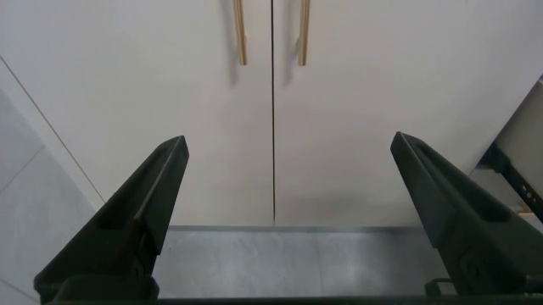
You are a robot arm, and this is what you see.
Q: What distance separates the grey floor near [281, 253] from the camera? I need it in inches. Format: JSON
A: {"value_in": 29.1}
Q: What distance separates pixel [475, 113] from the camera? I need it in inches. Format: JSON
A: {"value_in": 17.3}
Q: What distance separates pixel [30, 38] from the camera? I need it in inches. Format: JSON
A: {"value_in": 14.0}
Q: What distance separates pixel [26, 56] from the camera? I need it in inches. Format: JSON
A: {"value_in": 14.7}
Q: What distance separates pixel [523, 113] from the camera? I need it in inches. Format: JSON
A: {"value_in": 17.9}
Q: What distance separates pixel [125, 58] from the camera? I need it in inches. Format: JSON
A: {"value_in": 14.7}
